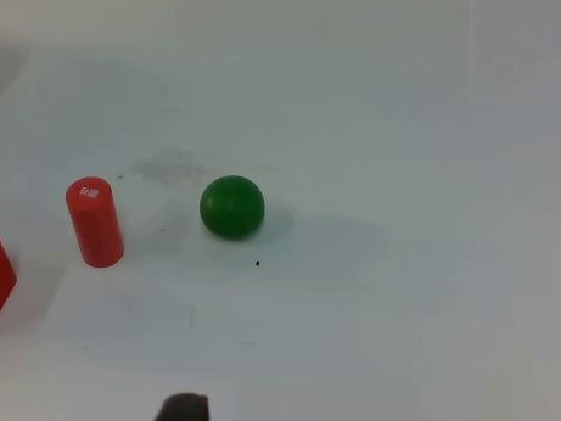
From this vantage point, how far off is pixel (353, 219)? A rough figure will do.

Estimated at 20 in.

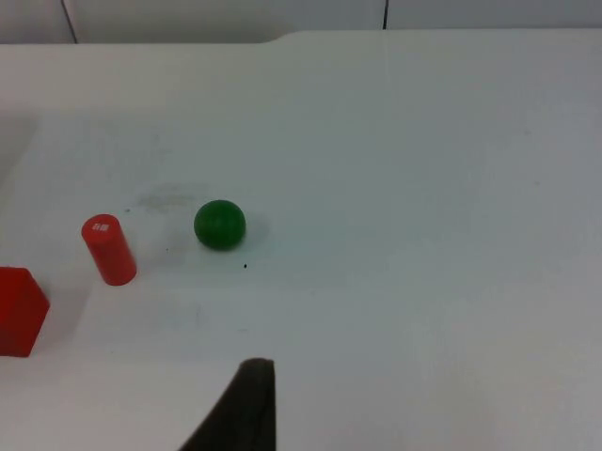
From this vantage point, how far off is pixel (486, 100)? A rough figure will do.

Estimated at 25 in.

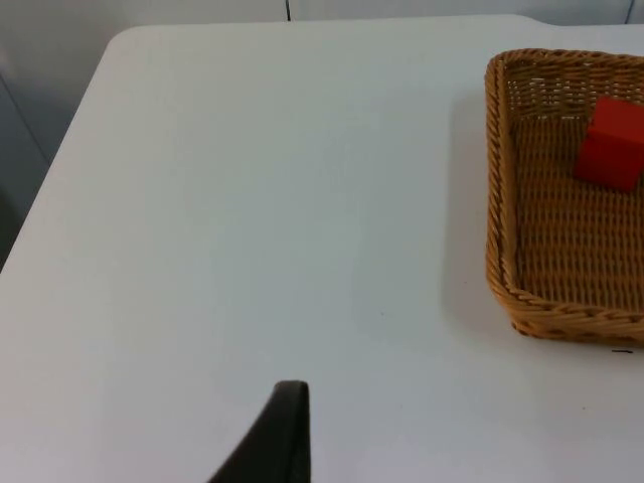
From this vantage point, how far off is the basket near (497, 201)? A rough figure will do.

Estimated at 18 in.

